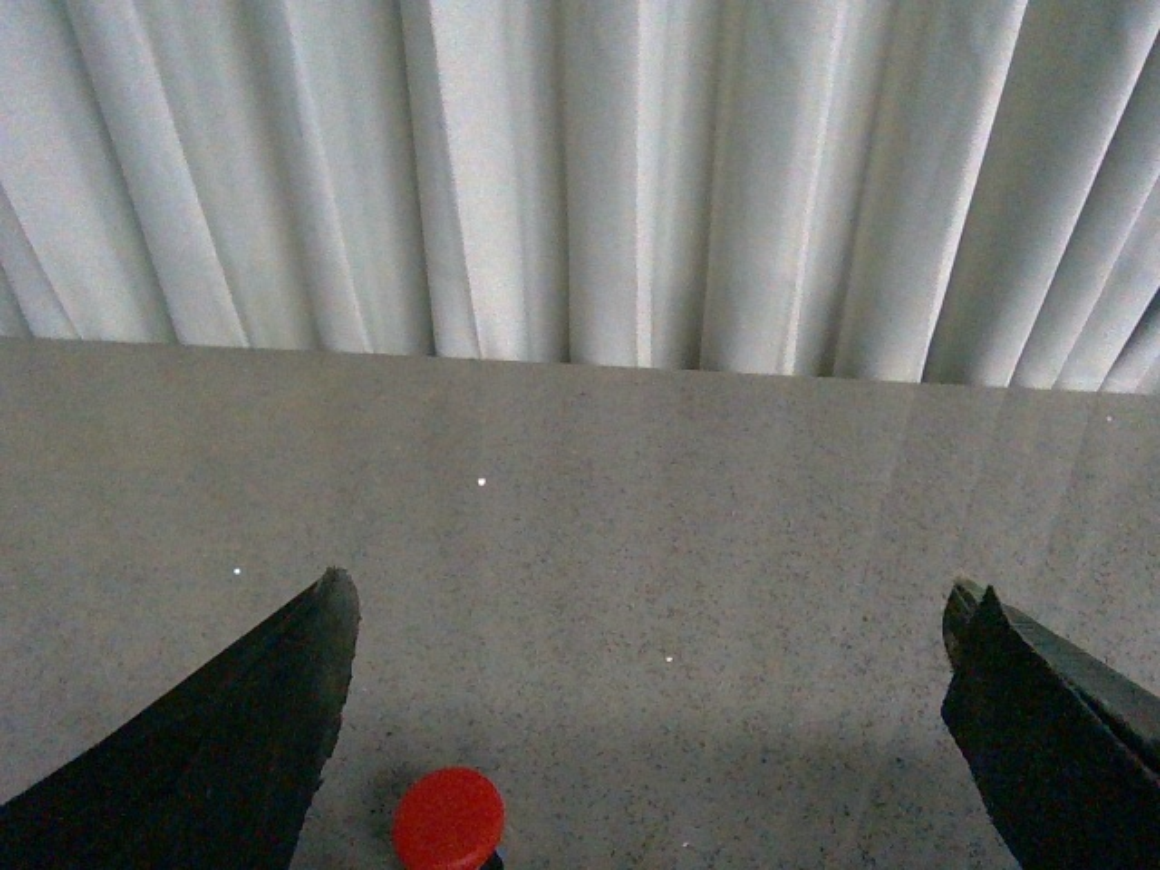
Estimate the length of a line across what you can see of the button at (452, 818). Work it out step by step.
Actual size ≈ 3.8 cm
Opposite edges: (394, 818), (504, 818)
Size in the image = 504 - 394 = 110 px
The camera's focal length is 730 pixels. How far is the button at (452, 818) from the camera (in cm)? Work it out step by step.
Depth = focal length · actual size / size in the image = 730 · 3.8 / 110 = 25.2 cm
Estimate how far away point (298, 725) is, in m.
0.083
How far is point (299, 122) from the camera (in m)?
0.582
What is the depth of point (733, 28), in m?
0.545
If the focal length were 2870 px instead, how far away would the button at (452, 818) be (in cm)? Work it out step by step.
Depth = focal length · actual size / size in the image = 2870 · 3.8 / 110 = 99.1 cm
